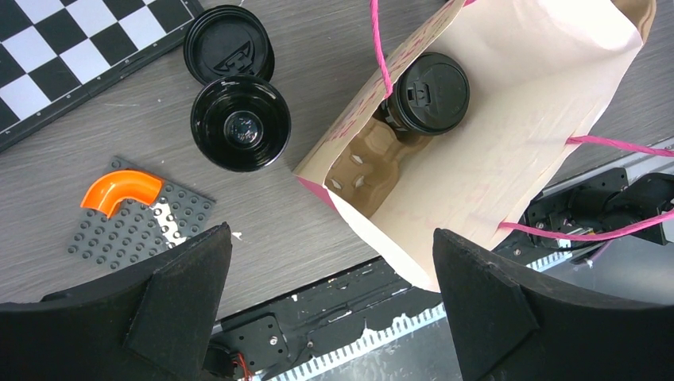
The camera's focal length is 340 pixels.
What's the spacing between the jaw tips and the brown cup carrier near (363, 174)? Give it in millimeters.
317 millimeters.
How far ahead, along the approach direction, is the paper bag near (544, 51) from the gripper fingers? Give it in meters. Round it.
0.19 meters.
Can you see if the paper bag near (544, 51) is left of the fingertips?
No.
